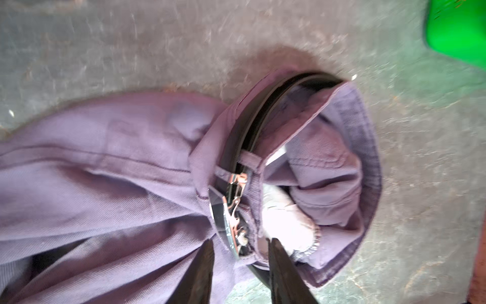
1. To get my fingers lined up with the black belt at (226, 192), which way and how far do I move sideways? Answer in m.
0.013 to the left
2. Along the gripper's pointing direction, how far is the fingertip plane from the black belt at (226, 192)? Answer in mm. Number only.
61
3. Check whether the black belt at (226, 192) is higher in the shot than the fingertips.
yes
